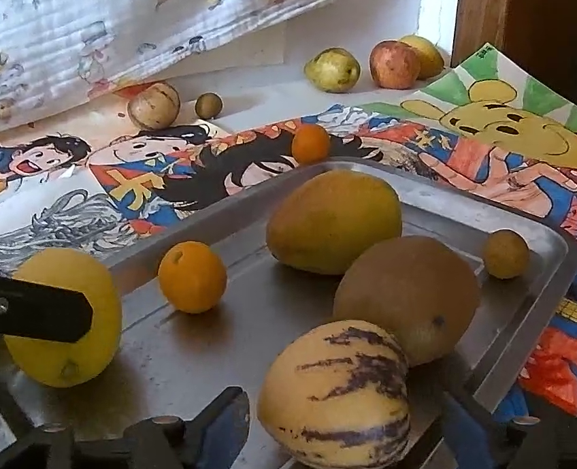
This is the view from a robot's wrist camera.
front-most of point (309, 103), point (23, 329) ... point (23, 329)
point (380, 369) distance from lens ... 0.128 m
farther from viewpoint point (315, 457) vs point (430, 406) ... point (430, 406)
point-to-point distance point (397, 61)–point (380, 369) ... 0.499 m
